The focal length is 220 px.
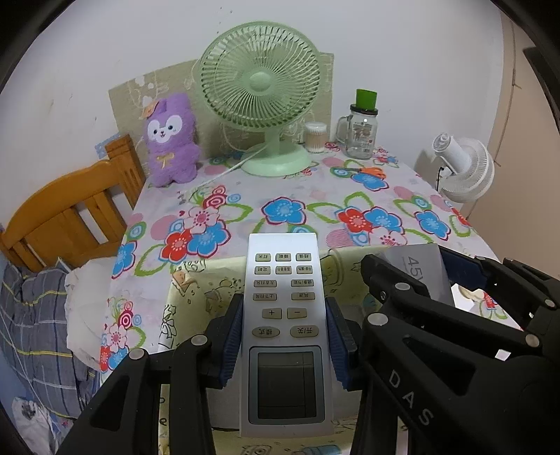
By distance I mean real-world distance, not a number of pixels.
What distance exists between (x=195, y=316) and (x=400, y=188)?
1.520ft

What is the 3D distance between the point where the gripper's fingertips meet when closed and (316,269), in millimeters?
30

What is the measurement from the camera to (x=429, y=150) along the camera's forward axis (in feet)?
2.315

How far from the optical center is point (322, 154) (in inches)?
20.79

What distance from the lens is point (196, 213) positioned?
1.233ft

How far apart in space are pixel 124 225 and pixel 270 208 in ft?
1.727

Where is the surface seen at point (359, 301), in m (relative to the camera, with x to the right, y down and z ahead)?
(0.088, 0.064, 0.227)

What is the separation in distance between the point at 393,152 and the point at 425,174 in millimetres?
265

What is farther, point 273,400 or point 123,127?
point 123,127

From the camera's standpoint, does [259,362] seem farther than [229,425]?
No

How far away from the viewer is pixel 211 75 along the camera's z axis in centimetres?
26.0

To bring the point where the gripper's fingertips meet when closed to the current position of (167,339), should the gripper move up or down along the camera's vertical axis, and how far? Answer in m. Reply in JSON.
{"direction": "down", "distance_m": 0.034}

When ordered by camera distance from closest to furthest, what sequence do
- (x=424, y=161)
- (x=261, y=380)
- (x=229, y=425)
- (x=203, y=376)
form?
(x=203, y=376) < (x=261, y=380) < (x=229, y=425) < (x=424, y=161)

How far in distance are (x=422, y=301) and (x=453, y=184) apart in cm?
84.9

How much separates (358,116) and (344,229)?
318 mm

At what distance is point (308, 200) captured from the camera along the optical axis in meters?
0.390

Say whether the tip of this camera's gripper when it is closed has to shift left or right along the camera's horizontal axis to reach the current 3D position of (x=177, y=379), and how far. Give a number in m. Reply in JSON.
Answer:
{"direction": "left", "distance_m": 0.033}

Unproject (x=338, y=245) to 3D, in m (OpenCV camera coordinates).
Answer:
(0.083, 0.001, 0.310)

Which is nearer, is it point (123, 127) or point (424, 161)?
point (123, 127)

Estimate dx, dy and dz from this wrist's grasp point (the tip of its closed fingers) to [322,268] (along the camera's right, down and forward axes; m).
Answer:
(0.036, -0.014, 0.057)

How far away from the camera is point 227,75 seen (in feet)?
0.849

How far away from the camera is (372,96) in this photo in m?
0.391

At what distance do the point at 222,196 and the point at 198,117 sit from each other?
0.253m

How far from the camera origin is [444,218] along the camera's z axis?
0.353m

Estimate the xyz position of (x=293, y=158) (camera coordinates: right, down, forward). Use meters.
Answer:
(0.026, -0.198, 0.466)

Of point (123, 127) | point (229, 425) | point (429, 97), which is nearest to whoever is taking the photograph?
point (229, 425)

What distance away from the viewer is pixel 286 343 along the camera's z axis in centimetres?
9.6
